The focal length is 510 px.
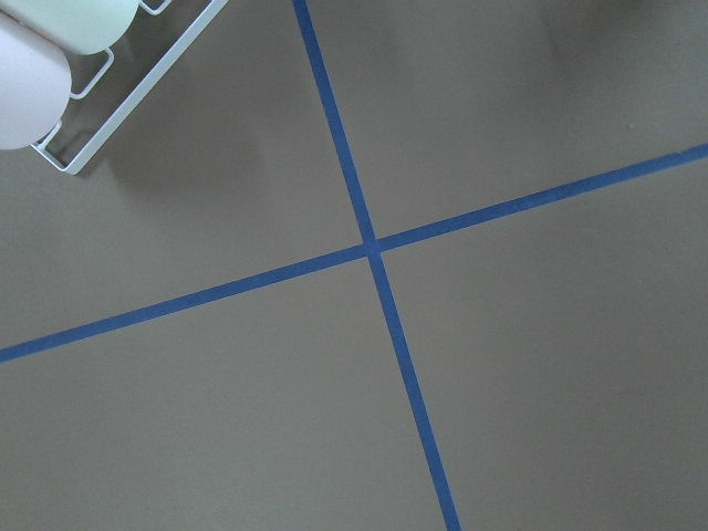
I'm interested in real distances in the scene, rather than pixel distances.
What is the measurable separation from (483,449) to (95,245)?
325 mm

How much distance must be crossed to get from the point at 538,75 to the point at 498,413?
246 millimetres

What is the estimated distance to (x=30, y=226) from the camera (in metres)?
0.39

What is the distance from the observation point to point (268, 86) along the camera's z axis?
383mm

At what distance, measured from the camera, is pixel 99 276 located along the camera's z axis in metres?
0.39

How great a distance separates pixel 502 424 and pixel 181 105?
0.33 metres

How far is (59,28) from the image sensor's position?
11.26 inches

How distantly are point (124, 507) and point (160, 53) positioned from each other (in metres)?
0.34

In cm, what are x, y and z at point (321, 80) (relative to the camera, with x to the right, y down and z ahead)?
(-2.5, -13.9, 38.0)

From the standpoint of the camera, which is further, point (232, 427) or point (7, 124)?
point (232, 427)

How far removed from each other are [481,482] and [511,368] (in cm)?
8.5

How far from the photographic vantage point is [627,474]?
365 mm

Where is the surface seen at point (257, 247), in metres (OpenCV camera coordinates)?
(-0.072, -0.016, 0.381)

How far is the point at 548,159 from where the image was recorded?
37.1cm

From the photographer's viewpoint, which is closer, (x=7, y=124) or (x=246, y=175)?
(x=7, y=124)

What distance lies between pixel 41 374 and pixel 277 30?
31.4 cm

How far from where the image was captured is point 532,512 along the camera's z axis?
0.37 m

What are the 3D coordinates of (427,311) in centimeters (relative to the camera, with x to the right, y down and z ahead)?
(5.3, 3.1, 37.4)

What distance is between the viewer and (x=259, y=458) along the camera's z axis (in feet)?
1.24

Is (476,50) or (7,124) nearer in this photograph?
(7,124)

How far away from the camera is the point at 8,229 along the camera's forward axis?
0.39m
